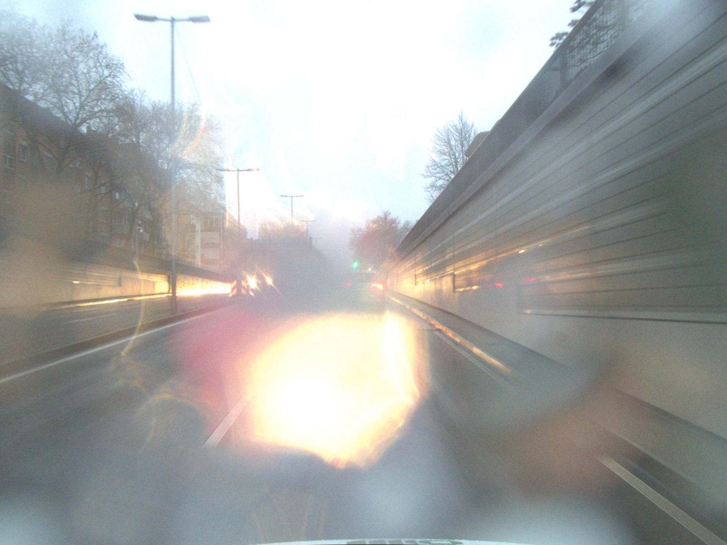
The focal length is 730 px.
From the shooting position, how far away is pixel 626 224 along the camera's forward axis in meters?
7.97

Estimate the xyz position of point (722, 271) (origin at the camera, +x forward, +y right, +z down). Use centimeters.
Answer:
(596, 292, -1)

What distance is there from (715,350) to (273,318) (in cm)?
4325

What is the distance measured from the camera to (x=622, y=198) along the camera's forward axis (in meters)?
8.05

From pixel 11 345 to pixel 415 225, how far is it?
24.9 meters

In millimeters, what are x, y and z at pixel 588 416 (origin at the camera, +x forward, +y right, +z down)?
(7118, 2186, 1334)

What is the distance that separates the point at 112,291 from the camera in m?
42.5

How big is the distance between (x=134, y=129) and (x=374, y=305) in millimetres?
38285

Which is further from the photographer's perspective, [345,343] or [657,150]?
[345,343]

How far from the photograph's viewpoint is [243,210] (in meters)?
38.5

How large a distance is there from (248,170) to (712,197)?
32413 mm

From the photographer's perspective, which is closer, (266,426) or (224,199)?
(266,426)

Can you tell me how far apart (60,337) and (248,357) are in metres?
23.1

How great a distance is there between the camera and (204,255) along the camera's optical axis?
119 feet

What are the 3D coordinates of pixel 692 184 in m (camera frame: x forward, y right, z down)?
(6.50, 2.92, -0.74)

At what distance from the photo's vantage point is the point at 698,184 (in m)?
6.36

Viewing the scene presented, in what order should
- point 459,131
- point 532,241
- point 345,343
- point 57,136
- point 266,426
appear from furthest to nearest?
point 459,131 > point 57,136 > point 345,343 > point 532,241 > point 266,426

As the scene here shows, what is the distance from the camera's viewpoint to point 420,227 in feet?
109

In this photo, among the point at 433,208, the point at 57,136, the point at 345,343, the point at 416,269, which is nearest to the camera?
the point at 345,343

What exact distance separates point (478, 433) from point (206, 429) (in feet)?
8.32

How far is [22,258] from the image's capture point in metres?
31.3

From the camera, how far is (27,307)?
104 feet
